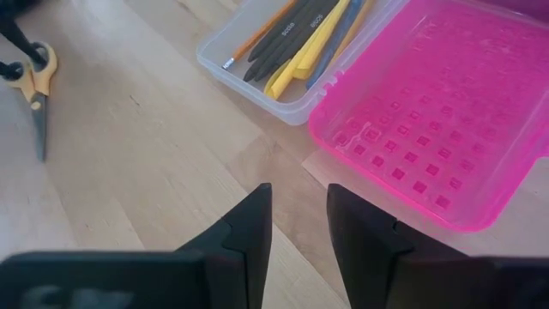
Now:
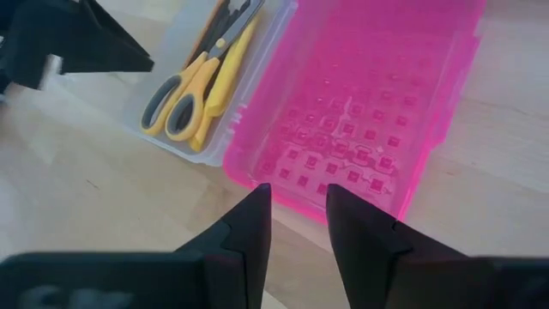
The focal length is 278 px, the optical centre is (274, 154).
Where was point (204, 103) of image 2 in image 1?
[290, 62]
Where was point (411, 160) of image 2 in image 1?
[494, 169]
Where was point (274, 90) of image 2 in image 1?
[369, 69]
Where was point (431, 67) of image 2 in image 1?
[530, 91]
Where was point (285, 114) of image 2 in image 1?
[370, 95]
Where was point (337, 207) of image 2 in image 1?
on the gripper
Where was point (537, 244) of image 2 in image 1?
out of view
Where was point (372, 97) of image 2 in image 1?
[464, 103]
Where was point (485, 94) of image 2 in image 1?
out of view
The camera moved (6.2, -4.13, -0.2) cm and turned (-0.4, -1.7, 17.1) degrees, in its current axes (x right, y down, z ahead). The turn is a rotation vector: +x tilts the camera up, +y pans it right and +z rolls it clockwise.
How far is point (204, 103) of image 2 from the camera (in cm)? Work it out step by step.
In image 1: (290, 62)
Lens distortion: small
Corrected for the turn = (290, 62) rotated by (0.4, 1.7, -17.1) degrees = (270, 58)
Disparity in x = 270 - 204 = 66 px
Pixels from centre = 270 - 274 = -4 px
Depth = (focal length · move right - pixels from centre · move ahead) / disparity = (278 · 6.2 - (-4) · (-0.2)) / 66 = (1723.6 - 0.8) / 66 = 1722.8 / 66 = 26.1 cm
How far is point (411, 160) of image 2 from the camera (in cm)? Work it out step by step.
In image 1: (494, 169)
Lens distortion: small
Corrected for the turn = (494, 169) rotated by (0.4, 1.7, -17.1) degrees = (502, 99)
Disparity in x = 502 - 411 = 91 px
Pixels from centre = 502 - 274 = 228 px
Depth = (focal length · move right - pixels from centre · move ahead) / disparity = (278 · 6.2 - 228 · (-0.2)) / 91 = (1723.6 - (-45.6)) / 91 = 1769.2 / 91 = 19.4 cm
